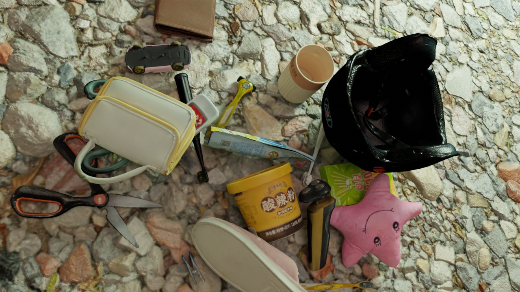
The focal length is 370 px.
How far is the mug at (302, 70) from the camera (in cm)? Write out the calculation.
Edges: (282, 96), (327, 51)
Physical size parallel to the image plane: about 13.1 cm
Size in the image = sqrt((327 - 282)^2 + (96 - 51)^2) = 64 px
Depth = focal length * physical size / size in the image = 370 * 13.1 / 64 = 75.7 cm
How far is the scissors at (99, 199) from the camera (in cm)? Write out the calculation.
Edges: (61, 134), (158, 207)
Physical size parallel to the image plane: about 19.9 cm
Size in the image = sqrt((158 - 61)^2 + (207 - 134)^2) = 121 px
Depth = focal length * physical size / size in the image = 370 * 19.9 / 121 = 60.9 cm
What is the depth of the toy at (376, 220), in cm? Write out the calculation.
Edges: (386, 173), (386, 264)
Physical size parallel to the image plane: about 17.6 cm
Size in the image = 264 - 173 = 91 px
Depth = focal length * physical size / size in the image = 370 * 17.6 / 91 = 71.6 cm
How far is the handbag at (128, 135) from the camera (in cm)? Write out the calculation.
Edges: (78, 130), (195, 130)
Physical size parallel to the image plane: about 18.8 cm
Size in the image = 195 - 78 = 117 px
Depth = focal length * physical size / size in the image = 370 * 18.8 / 117 = 59.5 cm
